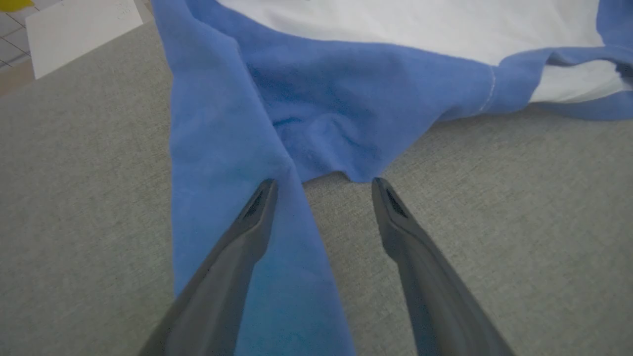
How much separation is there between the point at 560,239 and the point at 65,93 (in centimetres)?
29.1

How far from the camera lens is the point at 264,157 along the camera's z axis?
10.8cm

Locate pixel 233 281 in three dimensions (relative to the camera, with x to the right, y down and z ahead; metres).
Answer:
(-0.023, 0.030, 0.065)

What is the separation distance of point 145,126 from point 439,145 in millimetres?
160

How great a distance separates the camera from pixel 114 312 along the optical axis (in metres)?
0.106

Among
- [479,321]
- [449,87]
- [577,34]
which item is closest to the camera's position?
[479,321]

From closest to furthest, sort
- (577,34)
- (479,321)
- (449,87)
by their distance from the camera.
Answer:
(479,321) < (449,87) < (577,34)

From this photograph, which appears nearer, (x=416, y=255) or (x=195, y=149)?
(x=416, y=255)

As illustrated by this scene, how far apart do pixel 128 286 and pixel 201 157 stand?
0.068 m

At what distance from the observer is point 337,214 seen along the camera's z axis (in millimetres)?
116

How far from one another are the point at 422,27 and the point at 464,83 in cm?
6.0

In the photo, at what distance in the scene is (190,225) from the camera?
11.3cm

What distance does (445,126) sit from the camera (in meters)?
0.129

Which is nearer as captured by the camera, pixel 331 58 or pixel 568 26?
pixel 331 58

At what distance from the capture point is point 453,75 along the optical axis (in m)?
0.101

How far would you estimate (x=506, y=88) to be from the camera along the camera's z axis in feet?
0.335

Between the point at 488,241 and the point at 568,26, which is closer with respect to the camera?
the point at 488,241

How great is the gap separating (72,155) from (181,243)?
0.086 metres

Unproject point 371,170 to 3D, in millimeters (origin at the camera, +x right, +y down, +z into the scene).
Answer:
(27, 0, 119)

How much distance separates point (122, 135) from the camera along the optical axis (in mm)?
131

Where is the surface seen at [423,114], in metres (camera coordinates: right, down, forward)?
(0.047, -0.024, 0.105)

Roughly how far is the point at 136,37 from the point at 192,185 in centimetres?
12.2

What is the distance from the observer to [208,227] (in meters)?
0.112
